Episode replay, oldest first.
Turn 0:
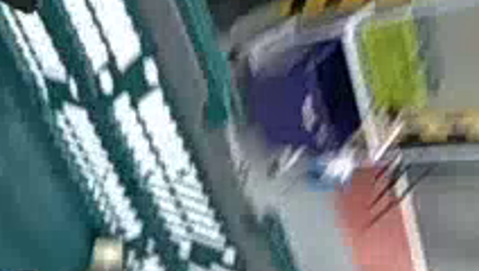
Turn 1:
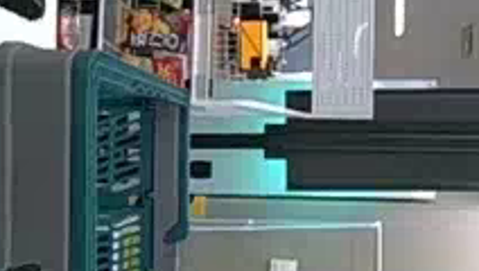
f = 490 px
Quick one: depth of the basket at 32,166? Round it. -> 0.3 m
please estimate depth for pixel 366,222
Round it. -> 2.3 m
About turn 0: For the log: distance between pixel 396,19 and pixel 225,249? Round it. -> 1.5 m
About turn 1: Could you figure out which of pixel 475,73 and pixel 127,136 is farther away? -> Pixel 475,73
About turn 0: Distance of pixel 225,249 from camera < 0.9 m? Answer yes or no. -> Yes
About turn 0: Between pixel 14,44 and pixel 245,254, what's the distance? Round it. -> 0.3 m
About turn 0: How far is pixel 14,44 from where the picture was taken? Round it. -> 0.4 m
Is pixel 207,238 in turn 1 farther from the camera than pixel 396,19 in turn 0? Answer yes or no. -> Yes
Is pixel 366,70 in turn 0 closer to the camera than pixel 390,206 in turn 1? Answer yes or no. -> Yes
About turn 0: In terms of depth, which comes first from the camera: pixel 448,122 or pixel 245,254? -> Pixel 245,254
